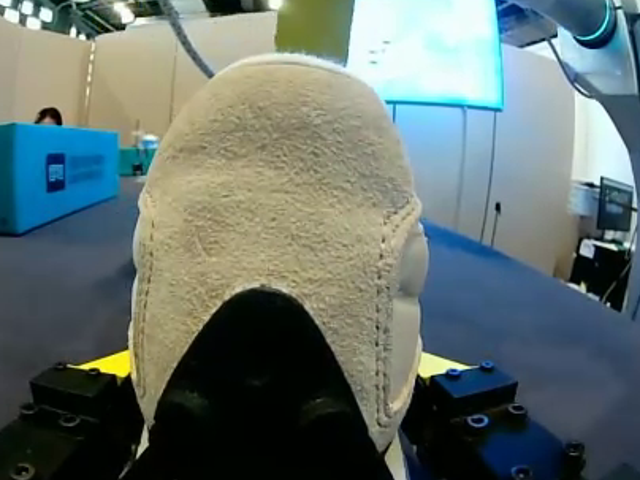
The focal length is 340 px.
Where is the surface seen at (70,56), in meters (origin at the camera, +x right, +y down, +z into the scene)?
(-1.956, -1.475, 1.824)

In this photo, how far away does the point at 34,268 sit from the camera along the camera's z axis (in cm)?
21.6

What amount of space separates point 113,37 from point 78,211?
2.535 m

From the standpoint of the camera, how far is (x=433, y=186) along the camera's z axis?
2165mm

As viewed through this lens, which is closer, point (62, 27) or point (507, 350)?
point (507, 350)

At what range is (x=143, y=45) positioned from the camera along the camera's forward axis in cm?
198.8

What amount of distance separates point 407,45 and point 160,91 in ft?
5.702

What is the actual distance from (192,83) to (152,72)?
36.6 cm

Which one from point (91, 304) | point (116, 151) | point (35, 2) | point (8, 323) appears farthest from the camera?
point (35, 2)

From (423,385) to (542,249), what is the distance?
2885mm

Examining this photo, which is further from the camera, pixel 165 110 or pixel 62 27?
pixel 62 27

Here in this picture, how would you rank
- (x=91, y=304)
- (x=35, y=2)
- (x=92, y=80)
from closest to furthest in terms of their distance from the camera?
1. (x=91, y=304)
2. (x=92, y=80)
3. (x=35, y=2)

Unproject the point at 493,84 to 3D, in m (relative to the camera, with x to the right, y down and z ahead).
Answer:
(0.852, -0.712, 1.321)

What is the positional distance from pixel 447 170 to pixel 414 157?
0.248 metres

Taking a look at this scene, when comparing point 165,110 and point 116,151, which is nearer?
point 116,151

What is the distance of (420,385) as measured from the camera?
8.2 cm

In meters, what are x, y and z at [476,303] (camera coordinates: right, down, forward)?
(0.133, 0.054, 0.259)

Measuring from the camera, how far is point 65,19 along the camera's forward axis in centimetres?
363.8

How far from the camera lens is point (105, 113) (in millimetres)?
2124

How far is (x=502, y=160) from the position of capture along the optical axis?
2.174 m

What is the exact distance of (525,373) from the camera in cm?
16.0

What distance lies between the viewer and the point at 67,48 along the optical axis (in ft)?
5.806

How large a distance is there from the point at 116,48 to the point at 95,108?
533 mm
